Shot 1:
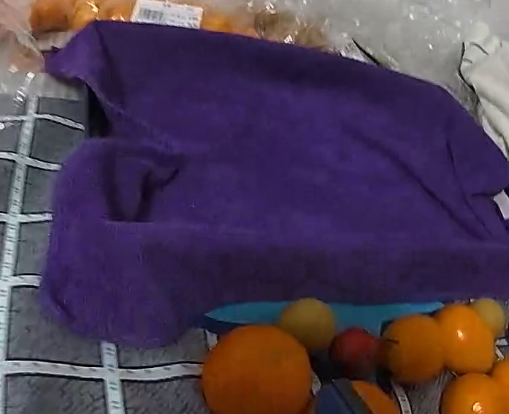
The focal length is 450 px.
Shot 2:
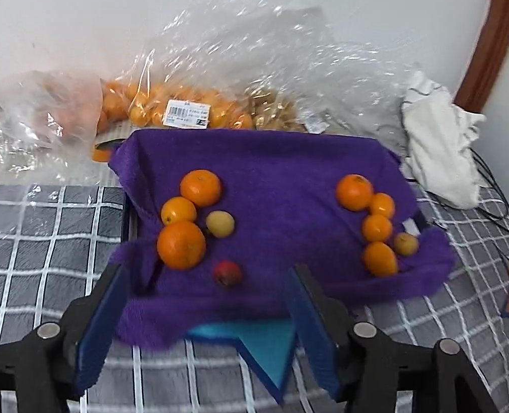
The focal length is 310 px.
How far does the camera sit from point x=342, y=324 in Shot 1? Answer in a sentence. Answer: The z-distance from the camera to point x=342, y=324 in Shot 1 is 8.0 inches.
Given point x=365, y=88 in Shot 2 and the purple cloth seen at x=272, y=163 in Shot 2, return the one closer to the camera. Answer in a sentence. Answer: Between point x=365, y=88 in Shot 2 and the purple cloth seen at x=272, y=163 in Shot 2, the one that comes first in depth is the purple cloth seen at x=272, y=163 in Shot 2.
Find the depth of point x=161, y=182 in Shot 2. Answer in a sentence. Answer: Measured from the camera, point x=161, y=182 in Shot 2 is 12.5 inches away.
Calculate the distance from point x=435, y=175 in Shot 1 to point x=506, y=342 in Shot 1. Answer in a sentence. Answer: Point x=435, y=175 in Shot 1 and point x=506, y=342 in Shot 1 are 5.6 inches apart.
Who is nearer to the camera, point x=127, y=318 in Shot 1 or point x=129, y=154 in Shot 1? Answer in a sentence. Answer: Weighing point x=127, y=318 in Shot 1 against point x=129, y=154 in Shot 1 for camera distance, the nearer is point x=127, y=318 in Shot 1.
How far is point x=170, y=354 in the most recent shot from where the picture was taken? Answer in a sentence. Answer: The photo places point x=170, y=354 in the most recent shot at a depth of 8.4 inches.
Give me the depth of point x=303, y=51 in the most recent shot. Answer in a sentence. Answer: Along the camera's viewing axis, point x=303, y=51 in the most recent shot is 16.6 inches out.
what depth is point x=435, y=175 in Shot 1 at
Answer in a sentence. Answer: The distance between the lens and point x=435, y=175 in Shot 1 is 13.2 inches.
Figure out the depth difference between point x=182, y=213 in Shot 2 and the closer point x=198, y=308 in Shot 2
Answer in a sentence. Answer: With point x=198, y=308 in Shot 2 set to zero depth, point x=182, y=213 in Shot 2 sits at 2.2 inches.
